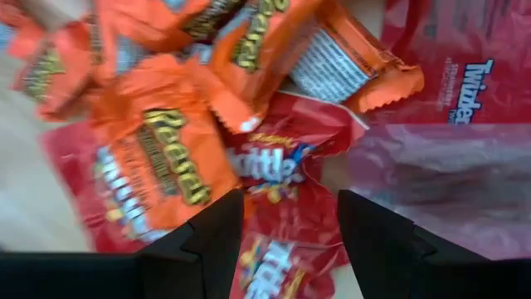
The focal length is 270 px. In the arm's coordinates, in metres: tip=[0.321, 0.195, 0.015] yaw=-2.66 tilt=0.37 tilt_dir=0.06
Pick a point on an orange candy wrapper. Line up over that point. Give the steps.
Orange candy wrapper: at (153, 123)
Going straight down, the gripper lands at: (296, 192)
Gap right in the image ~ -0.059 m
Gap up in the image ~ 0.029 m
Image right, in the arm's axes = (cos(yaw), sin(yaw)) = (cos(-2.66), sin(-2.66)) = (-0.886, -0.463)
Image up, in the arm's axes = (-sin(yaw), cos(yaw)) = (0.463, -0.886)
Move = gap right * image right + gap up * image up = -0.059 * (-0.886, -0.463) + 0.029 * (0.463, -0.886) = (0.066, 0.002) m
Target = tip + move = (0.321, 0.195) + (0.066, 0.002) = (0.387, 0.197) m
Distance to move = sqrt(0.066**2 + 0.002**2) = 0.066 m
Lined up already (within 0.02 m)? 0.066 >= 0.02, so no
